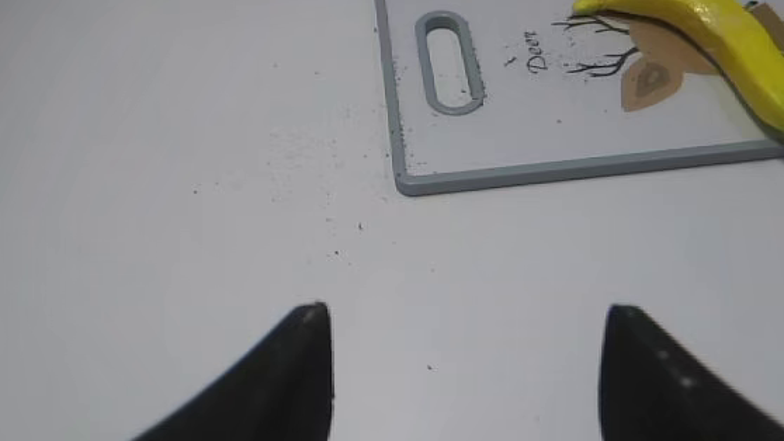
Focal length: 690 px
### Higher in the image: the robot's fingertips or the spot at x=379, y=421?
the robot's fingertips

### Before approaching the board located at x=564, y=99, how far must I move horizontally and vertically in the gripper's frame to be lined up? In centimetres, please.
right 7.1 centimetres, down 4.5 centimetres

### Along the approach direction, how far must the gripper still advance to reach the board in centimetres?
35.8 centimetres

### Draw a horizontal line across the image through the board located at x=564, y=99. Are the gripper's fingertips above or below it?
below

